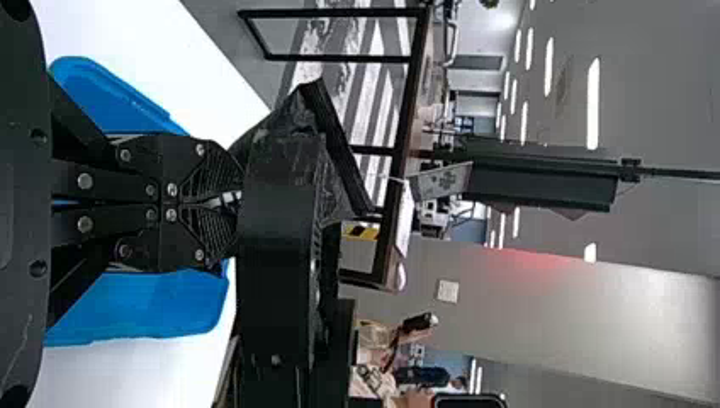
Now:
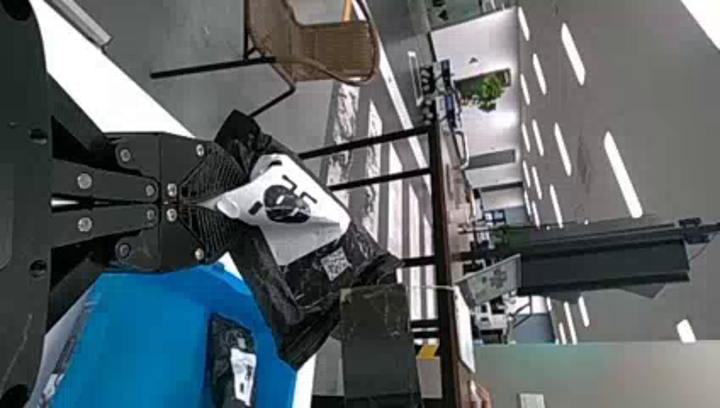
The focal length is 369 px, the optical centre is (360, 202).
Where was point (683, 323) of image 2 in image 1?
[591, 246]
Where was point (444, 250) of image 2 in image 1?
[403, 144]
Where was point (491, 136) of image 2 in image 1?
[483, 37]
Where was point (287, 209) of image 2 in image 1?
moved
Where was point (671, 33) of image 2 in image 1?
out of view
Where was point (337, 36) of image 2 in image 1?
out of view
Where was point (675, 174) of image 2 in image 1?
[639, 115]
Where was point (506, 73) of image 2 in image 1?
out of view
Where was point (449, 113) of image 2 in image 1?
[446, 1]
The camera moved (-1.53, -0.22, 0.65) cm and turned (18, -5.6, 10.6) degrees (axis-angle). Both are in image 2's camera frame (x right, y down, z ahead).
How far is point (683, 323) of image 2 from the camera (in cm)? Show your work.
In image 1: (591, 246)
Lens distortion: small
Corrected for the turn = (591, 246) rotated by (-18, 5.6, -10.6) degrees = (682, 324)
Disparity in x = 682 − 683 = -1 px, too small to triangulate
Depth ≈ 327.9 cm
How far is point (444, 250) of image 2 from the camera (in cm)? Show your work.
In image 1: (403, 144)
Lens distortion: small
Corrected for the turn = (403, 144) rotated by (-18, 5.6, -10.6) degrees = (439, 250)
Disparity in x = 439 − 444 = -5 px, too small to triangulate
Depth ≈ 133.3 cm
